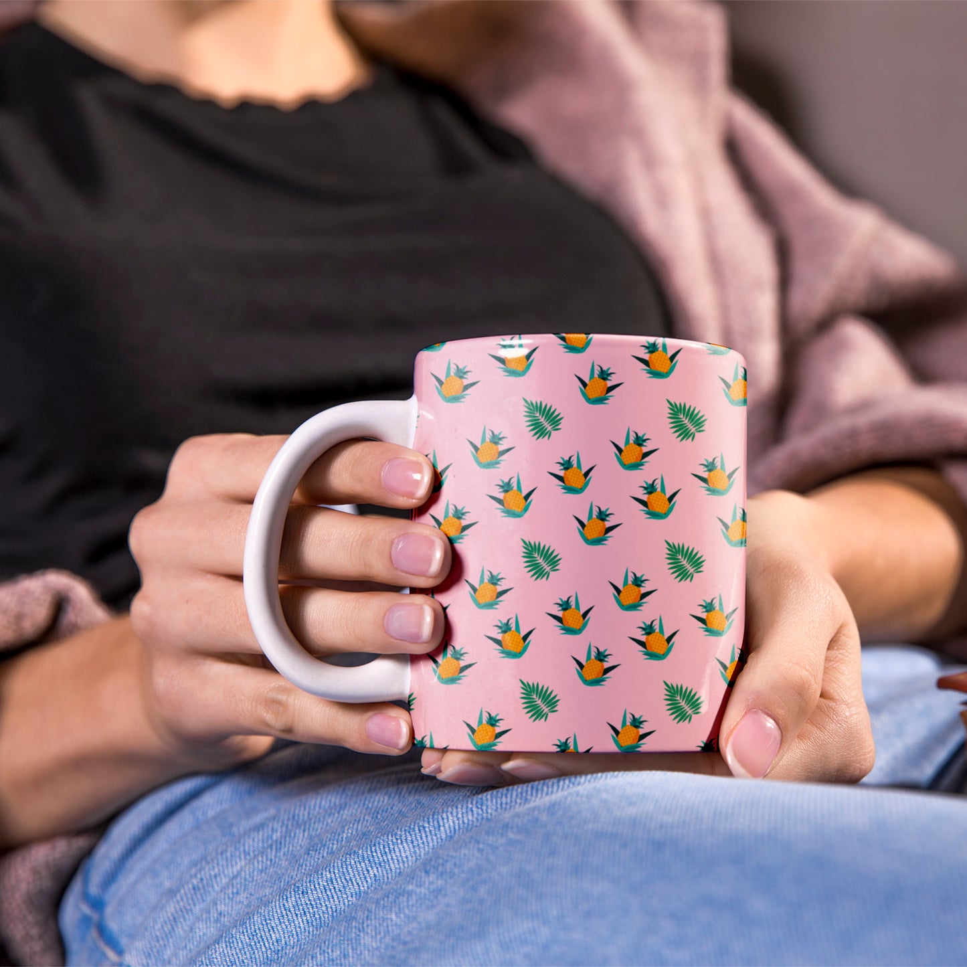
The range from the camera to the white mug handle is 33 centimetres.
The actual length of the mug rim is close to 8 centimetres.
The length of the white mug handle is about 7 centimetres.
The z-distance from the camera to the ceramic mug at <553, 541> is 32 centimetres.
